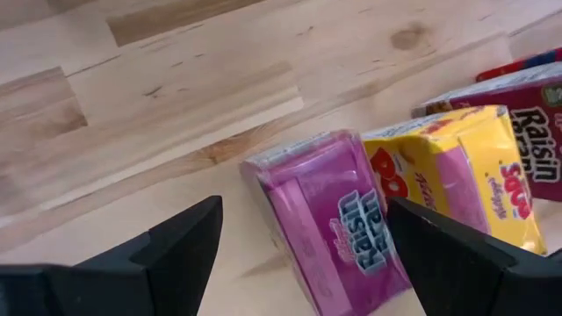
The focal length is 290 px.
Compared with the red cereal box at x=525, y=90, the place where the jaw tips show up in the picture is lower.
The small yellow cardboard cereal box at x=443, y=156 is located 6.0cm from the end effector's fingertips.
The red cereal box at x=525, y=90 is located 14.4cm from the end effector's fingertips.
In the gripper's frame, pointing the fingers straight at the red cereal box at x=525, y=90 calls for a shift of 12.4cm to the right and 3.8cm up.
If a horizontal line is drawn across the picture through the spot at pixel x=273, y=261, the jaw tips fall above it.
